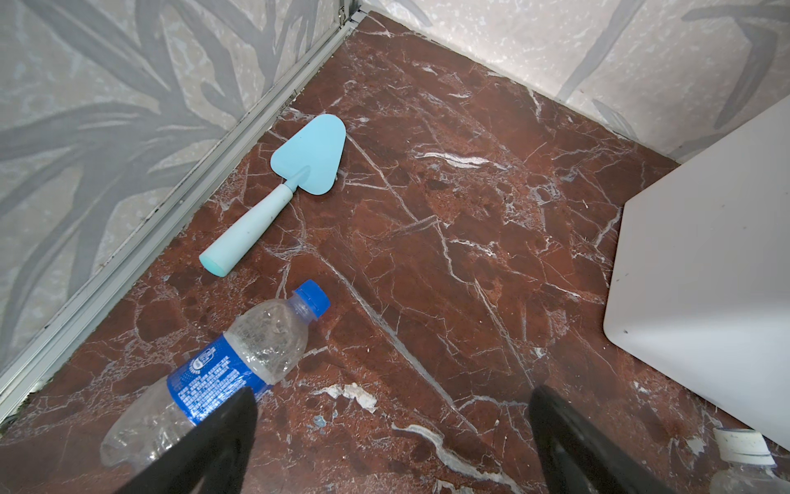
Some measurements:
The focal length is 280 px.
Side of the gripper the light-blue plastic trowel is on (as seen in the image): left
Vertical direction in the photo, the blue cap at x=311, y=294 to the light-blue plastic trowel: up.
Relative to the blue cap at x=311, y=294, the gripper is on the right.
